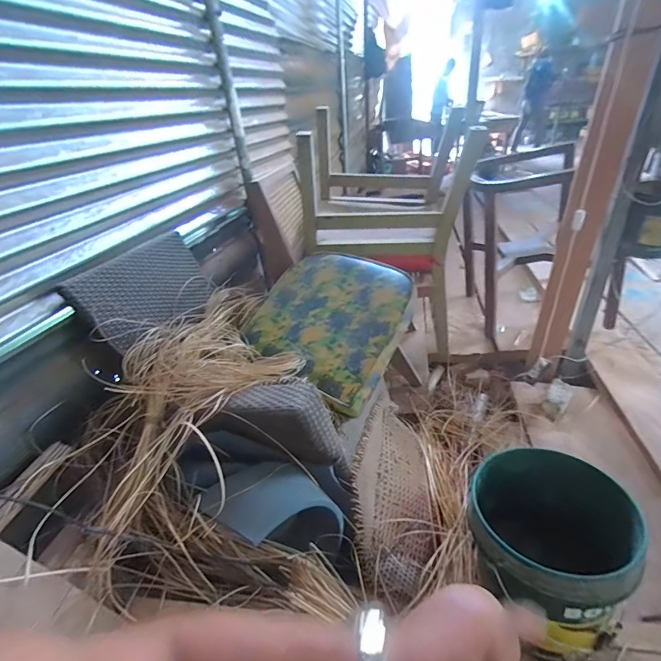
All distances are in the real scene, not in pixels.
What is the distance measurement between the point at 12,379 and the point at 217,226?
860mm

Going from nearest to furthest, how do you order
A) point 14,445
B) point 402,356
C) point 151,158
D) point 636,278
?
point 14,445 < point 151,158 < point 402,356 < point 636,278

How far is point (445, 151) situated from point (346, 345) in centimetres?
94.1

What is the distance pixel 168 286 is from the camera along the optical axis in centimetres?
106.3

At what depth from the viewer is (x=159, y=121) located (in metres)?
1.227

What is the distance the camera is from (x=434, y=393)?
59.88 inches

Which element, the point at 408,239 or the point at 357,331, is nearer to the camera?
the point at 357,331

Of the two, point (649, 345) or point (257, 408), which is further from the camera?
point (649, 345)

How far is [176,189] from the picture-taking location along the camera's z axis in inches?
48.88

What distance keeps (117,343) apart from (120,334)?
0.026 m

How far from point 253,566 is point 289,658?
41.4cm

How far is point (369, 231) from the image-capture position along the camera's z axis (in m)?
1.282

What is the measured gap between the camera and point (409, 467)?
3.417ft

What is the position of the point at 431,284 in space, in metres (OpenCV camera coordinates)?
(0.361, -0.164, 1.325)

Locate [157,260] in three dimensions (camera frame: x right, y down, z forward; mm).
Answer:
(-503, -203, 1080)

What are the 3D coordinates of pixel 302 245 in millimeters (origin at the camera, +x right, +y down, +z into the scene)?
(-100, -297, 1301)

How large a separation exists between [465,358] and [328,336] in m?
0.910

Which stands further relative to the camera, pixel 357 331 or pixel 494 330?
pixel 494 330

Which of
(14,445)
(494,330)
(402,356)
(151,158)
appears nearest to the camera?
(14,445)

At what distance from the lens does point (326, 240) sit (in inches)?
50.33

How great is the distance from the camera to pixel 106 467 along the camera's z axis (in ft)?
2.437

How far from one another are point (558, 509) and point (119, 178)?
1324 mm

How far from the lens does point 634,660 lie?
0.730 metres
